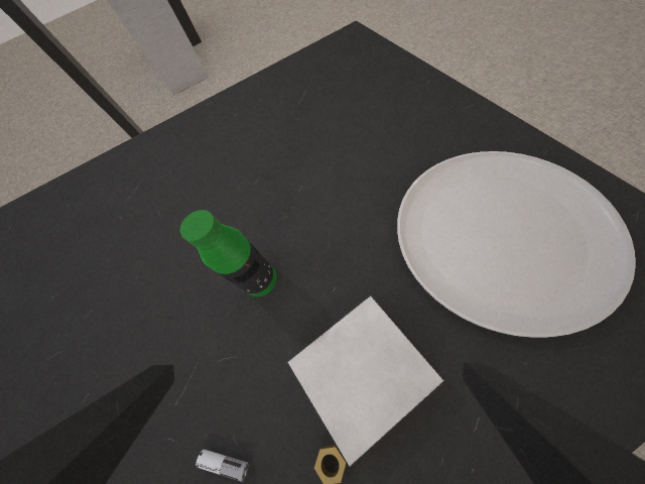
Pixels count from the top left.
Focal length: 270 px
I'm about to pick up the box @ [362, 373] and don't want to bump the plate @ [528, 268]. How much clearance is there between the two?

5 cm

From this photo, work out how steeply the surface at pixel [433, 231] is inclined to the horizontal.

0°

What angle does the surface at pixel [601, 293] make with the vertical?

69°

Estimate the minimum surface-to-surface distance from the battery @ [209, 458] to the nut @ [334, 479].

7 cm

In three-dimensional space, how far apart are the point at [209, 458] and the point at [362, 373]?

17 cm

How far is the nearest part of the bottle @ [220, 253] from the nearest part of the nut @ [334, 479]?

17 cm

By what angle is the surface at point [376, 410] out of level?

0°

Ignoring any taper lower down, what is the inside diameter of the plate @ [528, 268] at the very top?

23 cm

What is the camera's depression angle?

62°

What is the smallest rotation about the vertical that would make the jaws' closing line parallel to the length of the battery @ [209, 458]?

11°

